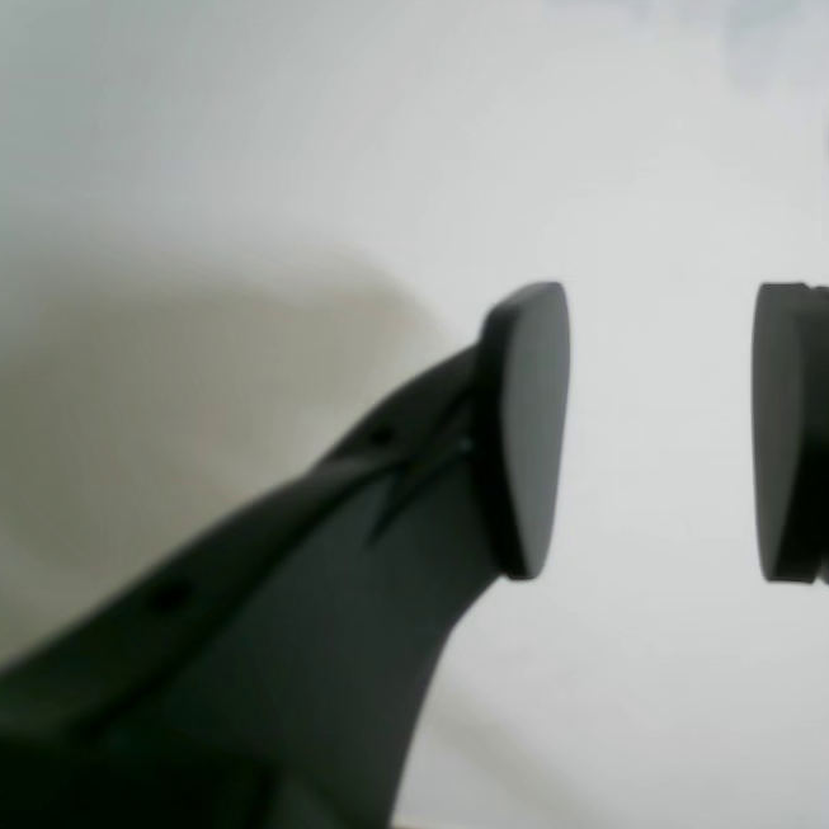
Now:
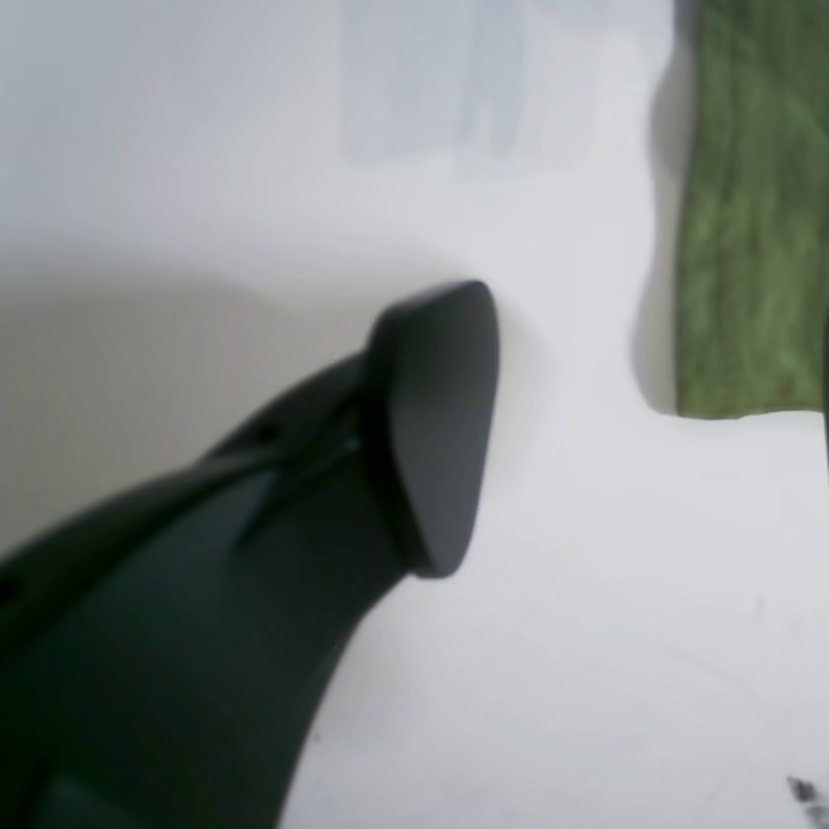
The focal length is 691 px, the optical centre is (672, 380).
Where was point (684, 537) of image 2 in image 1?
out of view
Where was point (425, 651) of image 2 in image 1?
[655, 359]
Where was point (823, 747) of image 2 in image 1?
out of view
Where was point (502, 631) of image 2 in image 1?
[715, 350]
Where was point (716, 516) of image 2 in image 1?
out of view
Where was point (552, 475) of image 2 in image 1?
[762, 234]
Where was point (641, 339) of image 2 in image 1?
out of view
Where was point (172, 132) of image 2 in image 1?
out of view
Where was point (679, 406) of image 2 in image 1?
out of view
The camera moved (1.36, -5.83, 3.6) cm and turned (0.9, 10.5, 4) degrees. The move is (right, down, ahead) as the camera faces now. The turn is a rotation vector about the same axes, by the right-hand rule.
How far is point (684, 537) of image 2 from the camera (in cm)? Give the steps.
Match in image 1: out of view, so can't triangulate
Estimated depth ~ 15.5 cm
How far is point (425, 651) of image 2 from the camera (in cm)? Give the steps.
Match in image 1: (655, 359)
Lens distortion: small
Corrected for the turn = (655, 359) rotated by (-0.9, -10.5, -4) degrees = (525, 375)
Disparity in y = 375 - 651 = -276 px
Pixels from centre = 375 - 380 = -5 px
Depth = (focal length * move down - pixels from centre * move ahead) / disparity = (691 * (-5.83) - (-5) * 3.6) / (-276) = (-4028.53 - (-18)) / (-276) = -4010.53 / (-276) = 14.5 cm
